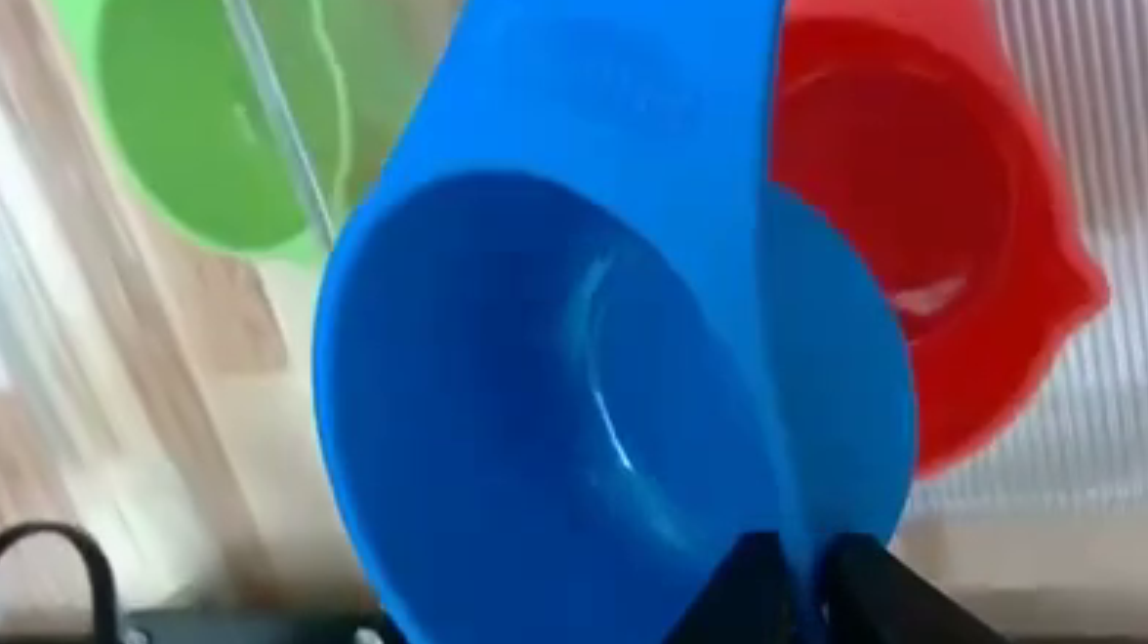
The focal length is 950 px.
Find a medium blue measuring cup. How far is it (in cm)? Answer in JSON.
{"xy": [613, 364], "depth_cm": 14.4}
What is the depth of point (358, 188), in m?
0.220
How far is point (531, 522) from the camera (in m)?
0.142
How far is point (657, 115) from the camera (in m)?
0.091
